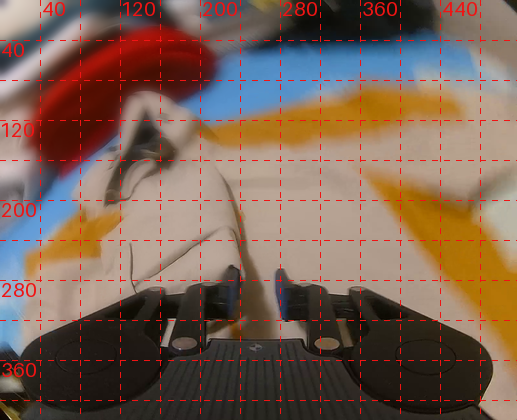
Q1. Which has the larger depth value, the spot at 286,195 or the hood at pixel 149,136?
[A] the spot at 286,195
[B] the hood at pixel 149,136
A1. [B]

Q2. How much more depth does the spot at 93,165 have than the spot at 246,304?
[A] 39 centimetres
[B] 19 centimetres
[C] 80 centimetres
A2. [B]

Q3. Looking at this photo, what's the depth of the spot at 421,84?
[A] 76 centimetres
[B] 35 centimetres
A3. [B]

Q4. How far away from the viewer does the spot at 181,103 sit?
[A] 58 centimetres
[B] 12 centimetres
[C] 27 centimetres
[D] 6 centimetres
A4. [A]

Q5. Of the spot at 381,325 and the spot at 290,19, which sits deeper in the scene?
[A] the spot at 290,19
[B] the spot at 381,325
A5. [A]

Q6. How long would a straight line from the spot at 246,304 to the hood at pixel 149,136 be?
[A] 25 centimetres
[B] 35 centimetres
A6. [B]

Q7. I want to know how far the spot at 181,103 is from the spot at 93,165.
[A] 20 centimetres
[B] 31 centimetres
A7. [B]

